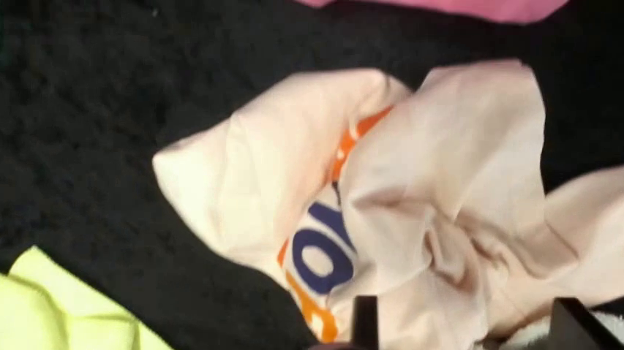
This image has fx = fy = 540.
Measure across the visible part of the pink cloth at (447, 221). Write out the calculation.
Actual size ≈ 17.7 cm
Edges: (370, 70), (506, 334)
Apparent size = √((506 - 370)² + (334 - 70)²) = 297 px
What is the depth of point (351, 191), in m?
0.26
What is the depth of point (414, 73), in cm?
30.4
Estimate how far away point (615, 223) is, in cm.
30.9
